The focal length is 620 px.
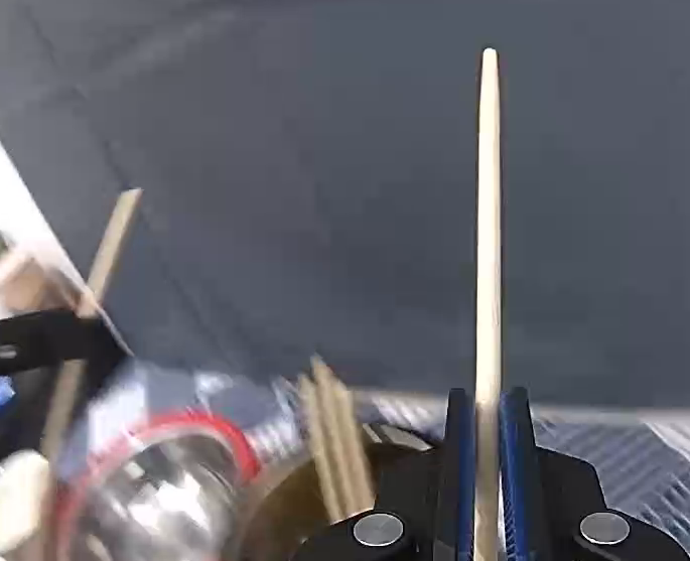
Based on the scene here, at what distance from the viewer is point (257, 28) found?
11.99 inches

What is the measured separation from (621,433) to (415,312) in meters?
0.158

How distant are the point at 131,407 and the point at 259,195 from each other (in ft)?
1.079

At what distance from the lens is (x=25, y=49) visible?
41.7 centimetres

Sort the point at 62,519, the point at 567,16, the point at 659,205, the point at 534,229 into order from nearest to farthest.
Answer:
1. the point at 567,16
2. the point at 659,205
3. the point at 534,229
4. the point at 62,519

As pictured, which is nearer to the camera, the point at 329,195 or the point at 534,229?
the point at 534,229

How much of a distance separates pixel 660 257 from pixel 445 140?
124 mm

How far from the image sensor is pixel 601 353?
0.346 metres

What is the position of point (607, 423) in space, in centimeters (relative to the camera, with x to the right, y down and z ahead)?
(17.1, 9.7, 37.8)

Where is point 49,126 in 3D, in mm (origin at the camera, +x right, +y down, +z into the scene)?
(-252, -122, 466)

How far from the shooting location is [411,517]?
0.283 ft

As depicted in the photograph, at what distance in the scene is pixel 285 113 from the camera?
33.5 cm

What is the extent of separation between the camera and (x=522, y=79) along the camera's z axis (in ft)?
0.843

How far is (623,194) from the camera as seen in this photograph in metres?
0.270

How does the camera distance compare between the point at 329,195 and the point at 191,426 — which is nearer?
the point at 329,195

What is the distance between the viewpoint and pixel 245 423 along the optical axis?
52.4 cm

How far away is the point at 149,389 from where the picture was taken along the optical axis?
619 mm

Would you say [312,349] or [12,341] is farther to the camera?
[312,349]

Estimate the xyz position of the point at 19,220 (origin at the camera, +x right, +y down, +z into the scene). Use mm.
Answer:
(-363, -61, 616)

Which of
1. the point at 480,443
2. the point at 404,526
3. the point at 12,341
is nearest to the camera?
the point at 404,526

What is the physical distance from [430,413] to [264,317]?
0.147m

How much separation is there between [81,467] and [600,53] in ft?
1.884

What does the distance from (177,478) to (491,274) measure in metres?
0.385
